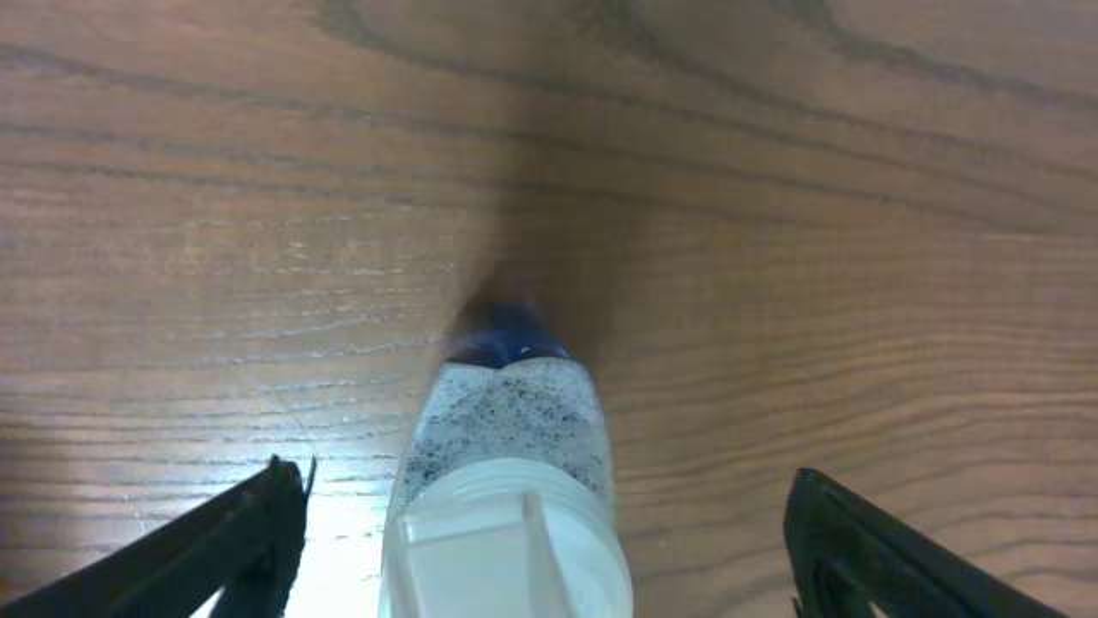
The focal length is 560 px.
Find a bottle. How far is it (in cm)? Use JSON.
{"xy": [501, 550], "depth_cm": 8.6}
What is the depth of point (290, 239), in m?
0.196
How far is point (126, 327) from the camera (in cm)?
19.2
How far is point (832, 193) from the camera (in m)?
0.219
